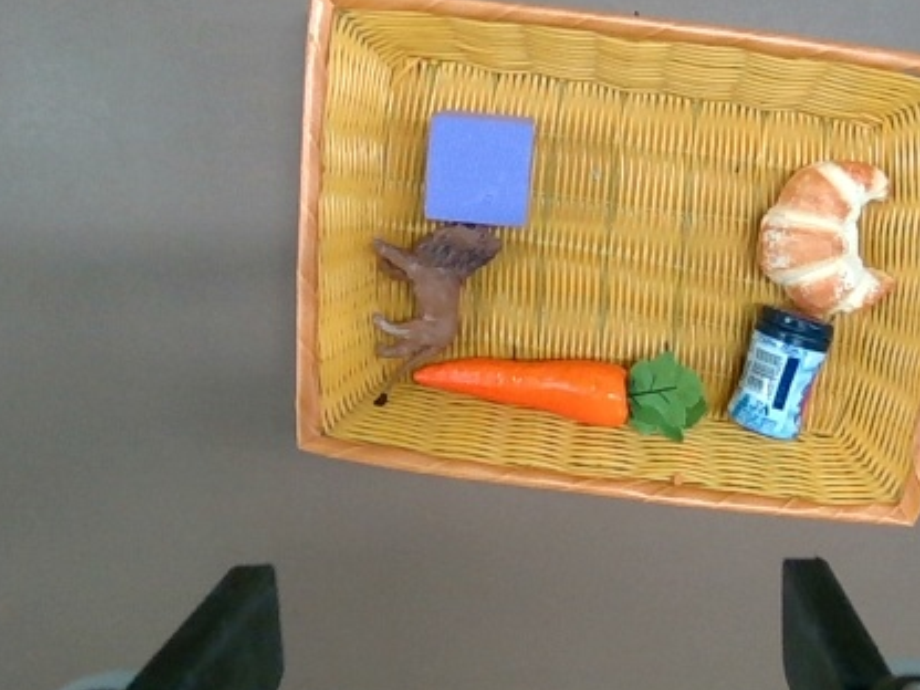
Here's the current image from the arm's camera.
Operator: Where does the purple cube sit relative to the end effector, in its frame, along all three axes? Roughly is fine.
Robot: Travel 5 centimetres left, 8 centimetres up and 34 centimetres forward.
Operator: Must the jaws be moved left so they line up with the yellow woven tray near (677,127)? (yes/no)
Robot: No.
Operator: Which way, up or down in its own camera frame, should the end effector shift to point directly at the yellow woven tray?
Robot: Go up.
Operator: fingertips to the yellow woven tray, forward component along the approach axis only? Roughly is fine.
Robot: 40 centimetres from the fingertips.
